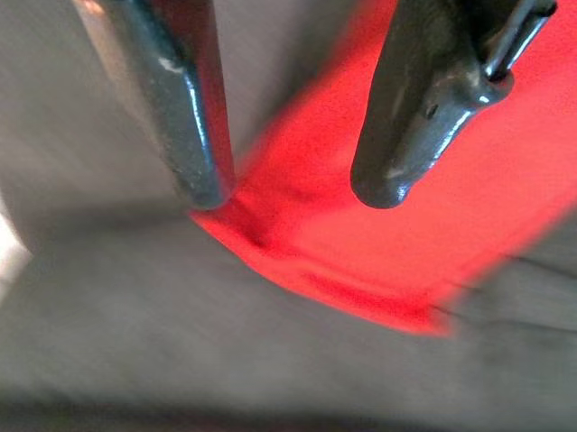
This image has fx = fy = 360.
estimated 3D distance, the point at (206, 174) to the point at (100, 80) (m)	0.288
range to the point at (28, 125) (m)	0.337
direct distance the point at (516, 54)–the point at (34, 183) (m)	0.469
